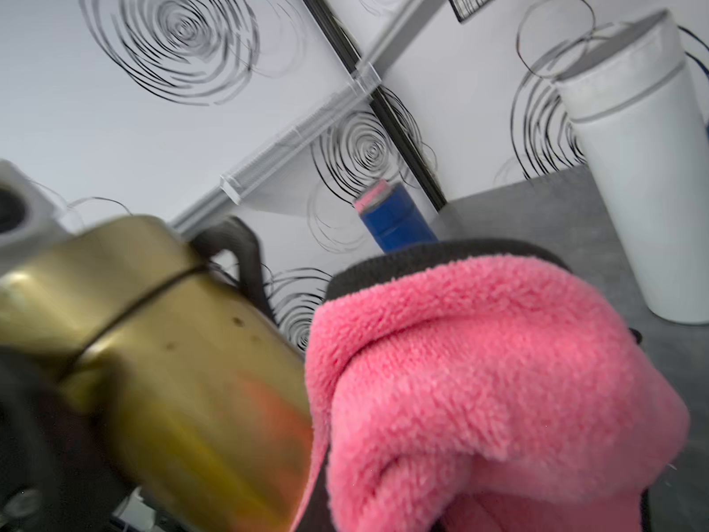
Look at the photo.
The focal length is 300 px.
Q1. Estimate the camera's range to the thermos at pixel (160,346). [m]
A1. 0.093 m

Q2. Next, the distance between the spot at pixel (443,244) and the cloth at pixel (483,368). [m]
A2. 0.025 m

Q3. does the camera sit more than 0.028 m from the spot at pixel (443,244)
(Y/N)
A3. Y

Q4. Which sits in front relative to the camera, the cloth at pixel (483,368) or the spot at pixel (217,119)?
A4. the cloth at pixel (483,368)

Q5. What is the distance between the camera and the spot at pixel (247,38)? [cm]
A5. 70.8 cm

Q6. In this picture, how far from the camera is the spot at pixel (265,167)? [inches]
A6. 26.6 in

